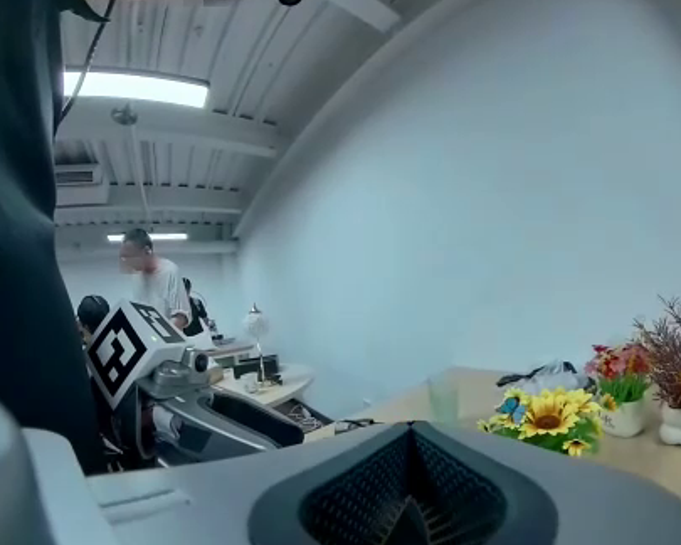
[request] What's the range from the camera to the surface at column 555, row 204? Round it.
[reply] 27 inches
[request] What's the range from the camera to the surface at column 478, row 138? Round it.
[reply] 37 inches
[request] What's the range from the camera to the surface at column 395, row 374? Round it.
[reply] 56 inches
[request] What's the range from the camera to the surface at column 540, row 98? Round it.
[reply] 28 inches
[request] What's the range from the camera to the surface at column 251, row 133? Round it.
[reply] 101 inches
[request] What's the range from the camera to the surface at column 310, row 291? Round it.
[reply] 91 inches
